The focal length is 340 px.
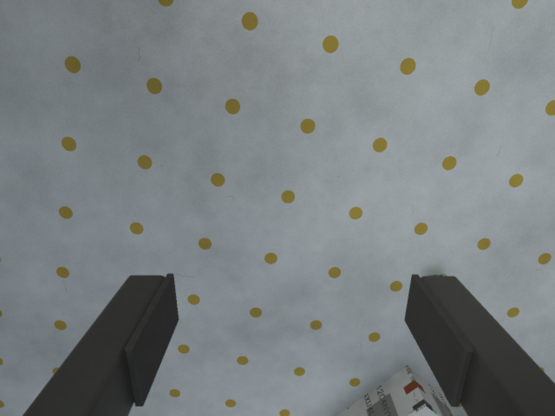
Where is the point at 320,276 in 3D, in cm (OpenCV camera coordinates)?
(2.8, 4.4, 21.9)

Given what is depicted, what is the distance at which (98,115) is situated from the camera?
18.4cm

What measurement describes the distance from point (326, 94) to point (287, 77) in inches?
0.89

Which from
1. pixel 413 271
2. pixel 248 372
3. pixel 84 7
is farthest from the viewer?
pixel 248 372

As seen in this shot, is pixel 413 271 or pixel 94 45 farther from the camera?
pixel 413 271

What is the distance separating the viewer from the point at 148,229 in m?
0.21

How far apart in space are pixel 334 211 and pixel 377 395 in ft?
0.47

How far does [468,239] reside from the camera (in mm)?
211

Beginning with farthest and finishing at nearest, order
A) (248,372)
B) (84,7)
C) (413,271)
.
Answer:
(248,372) → (413,271) → (84,7)

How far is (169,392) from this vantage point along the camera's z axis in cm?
25.2

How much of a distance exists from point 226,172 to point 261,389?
0.543 ft

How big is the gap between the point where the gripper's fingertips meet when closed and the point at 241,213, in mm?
98

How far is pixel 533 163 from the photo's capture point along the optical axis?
195 mm

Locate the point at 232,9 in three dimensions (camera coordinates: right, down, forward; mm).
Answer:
(-22, -98, 168)

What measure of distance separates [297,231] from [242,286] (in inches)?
2.05

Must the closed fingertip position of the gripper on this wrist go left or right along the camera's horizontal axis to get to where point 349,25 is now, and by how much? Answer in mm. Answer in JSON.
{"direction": "right", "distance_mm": 31}

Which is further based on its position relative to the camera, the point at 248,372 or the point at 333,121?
the point at 248,372

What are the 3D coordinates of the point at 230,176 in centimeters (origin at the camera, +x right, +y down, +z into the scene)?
(-2.7, -1.8, 19.6)

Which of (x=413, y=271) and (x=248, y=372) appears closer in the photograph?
(x=413, y=271)

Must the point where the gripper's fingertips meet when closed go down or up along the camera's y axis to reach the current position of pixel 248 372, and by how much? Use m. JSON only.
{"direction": "down", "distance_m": 0.089}

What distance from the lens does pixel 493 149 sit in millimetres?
192

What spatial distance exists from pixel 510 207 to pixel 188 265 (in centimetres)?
20.0

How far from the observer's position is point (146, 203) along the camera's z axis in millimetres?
202

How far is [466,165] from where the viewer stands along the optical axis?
0.20 metres

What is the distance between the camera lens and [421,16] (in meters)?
0.17

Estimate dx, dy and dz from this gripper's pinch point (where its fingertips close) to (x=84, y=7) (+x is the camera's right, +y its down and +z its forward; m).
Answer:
(-0.100, -0.129, 0.053)

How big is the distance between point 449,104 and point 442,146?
0.075 ft
